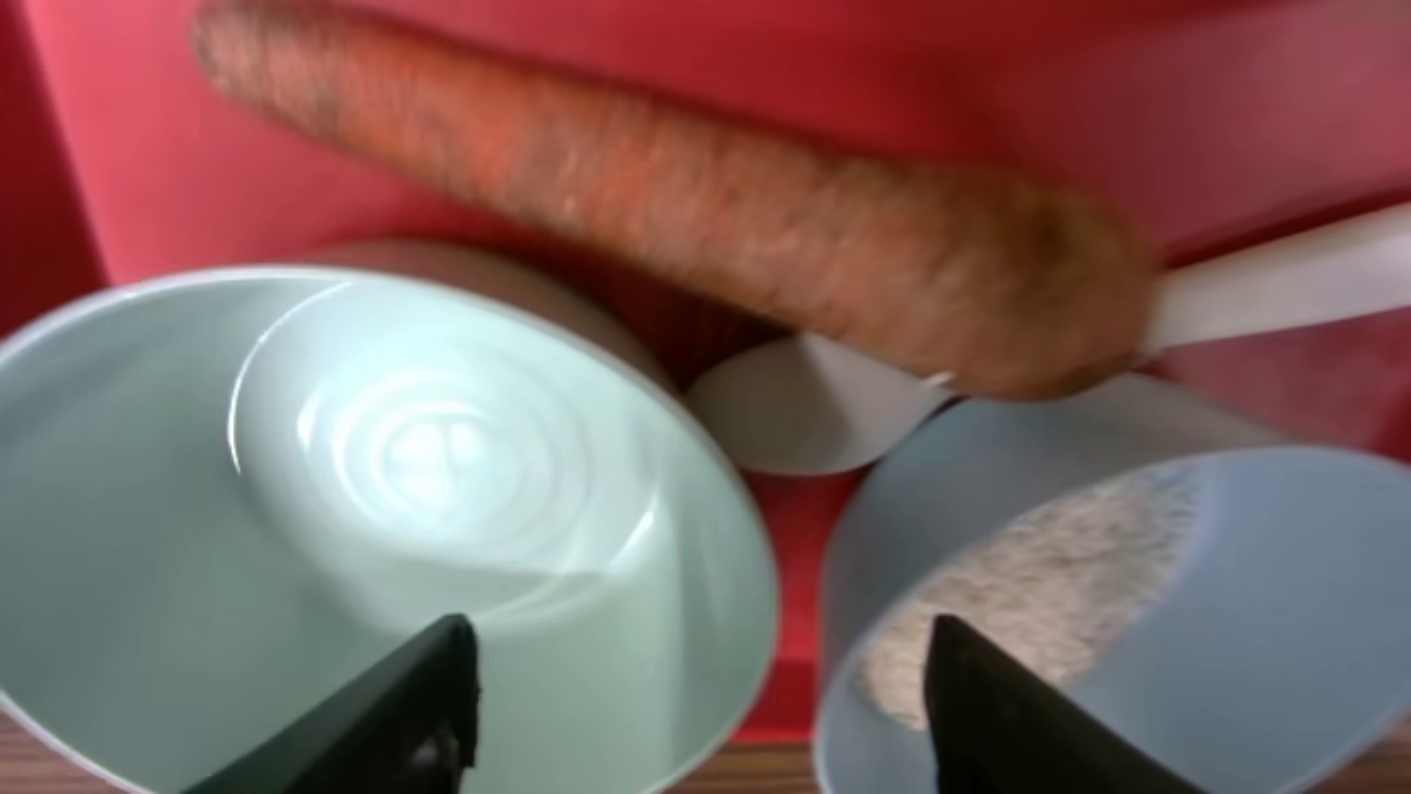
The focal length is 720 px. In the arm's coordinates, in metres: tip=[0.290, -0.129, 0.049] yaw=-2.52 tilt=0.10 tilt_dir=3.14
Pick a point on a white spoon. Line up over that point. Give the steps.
White spoon: pixel (805, 409)
Where the gripper would land: (682, 448)
Gap right in the image ≈ 0.024 m
Gap up in the image ≈ 0.006 m
Image right, in the arm's axes = (cos(yaw), sin(yaw)) = (cos(-2.52), sin(-2.52)) = (-0.813, -0.582)
Image up, in the arm's axes = (-sin(yaw), cos(yaw)) = (0.582, -0.813)
Move = gap right * image right + gap up * image up = 0.024 * (-0.813, -0.582) + 0.006 * (0.582, -0.813) = (-0.016, -0.019) m
Target = tip + move = (0.290, -0.129) + (-0.016, -0.019) = (0.274, -0.148) m
Length of the move = sqrt((-0.016)^2 + (-0.019)^2) = 0.025 m
Lined up before moving (within 0.02 m)? 0.025 >= 0.02, so no
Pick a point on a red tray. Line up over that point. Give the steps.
Red tray: pixel (1218, 109)
Where the gripper would land: (682, 448)
Gap right in the image ≈ 0.095 m
Gap up in the image ≈ 0.060 m
Image right, in the arm's axes = (cos(yaw), sin(yaw)) = (cos(-2.52), sin(-2.52)) = (-0.813, -0.582)
Image up, in the arm's axes = (-sin(yaw), cos(yaw)) = (0.582, -0.813)
Move = gap right * image right + gap up * image up = 0.095 * (-0.813, -0.582) + 0.060 * (0.582, -0.813) = (-0.042, -0.104) m
Target = tip + move = (0.290, -0.129) + (-0.042, -0.104) = (0.248, -0.233) m
Length of the move = sqrt((-0.042)^2 + (-0.104)^2) = 0.112 m
Lined up before moving (within 0.02 m)? 0.112 >= 0.02, so no
